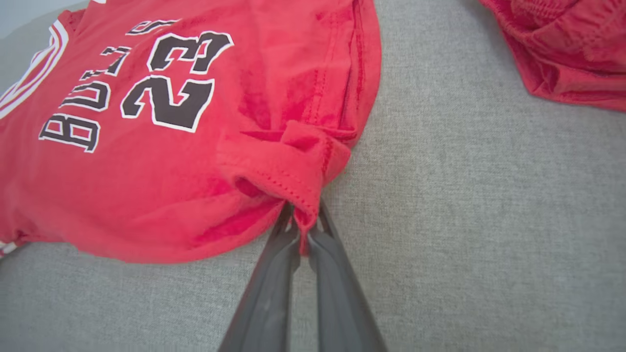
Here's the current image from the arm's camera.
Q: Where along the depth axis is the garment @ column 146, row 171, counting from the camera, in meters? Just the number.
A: 0.152
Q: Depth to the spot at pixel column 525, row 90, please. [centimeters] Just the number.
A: 13.0
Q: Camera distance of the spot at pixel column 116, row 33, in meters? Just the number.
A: 0.234
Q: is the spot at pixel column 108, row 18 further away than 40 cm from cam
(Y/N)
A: N
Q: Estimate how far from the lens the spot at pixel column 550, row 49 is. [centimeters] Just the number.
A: 11.1
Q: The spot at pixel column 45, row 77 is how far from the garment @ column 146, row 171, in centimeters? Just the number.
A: 19.9
